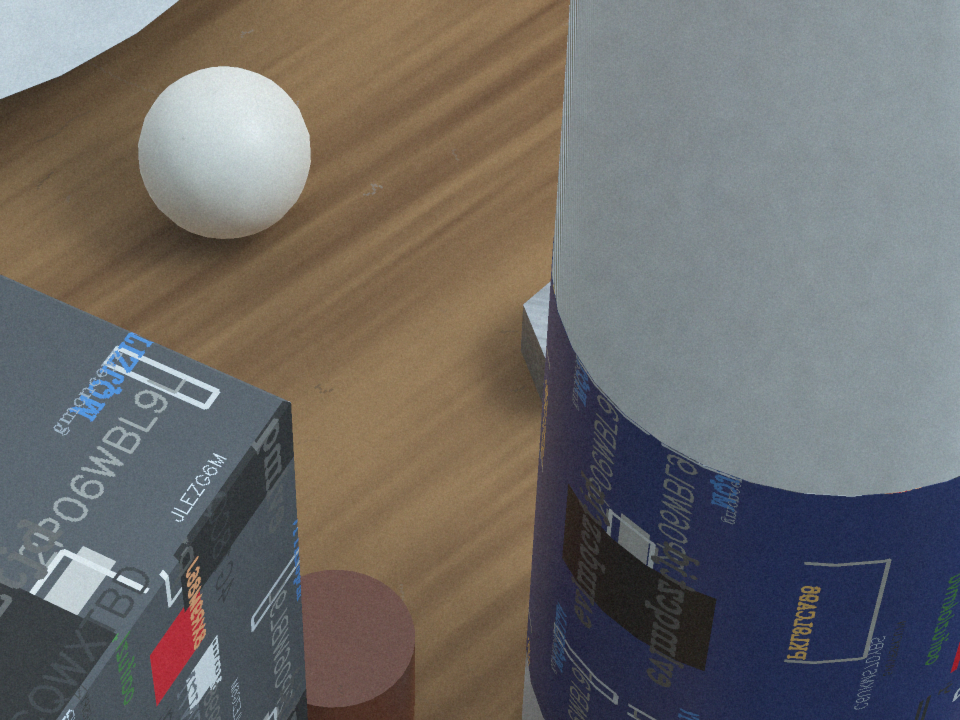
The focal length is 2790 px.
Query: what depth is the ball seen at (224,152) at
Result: approx. 626 mm
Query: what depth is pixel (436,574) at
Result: approx. 600 mm
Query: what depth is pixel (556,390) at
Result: approx. 460 mm
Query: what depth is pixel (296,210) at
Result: approx. 662 mm
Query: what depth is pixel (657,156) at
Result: approx. 386 mm
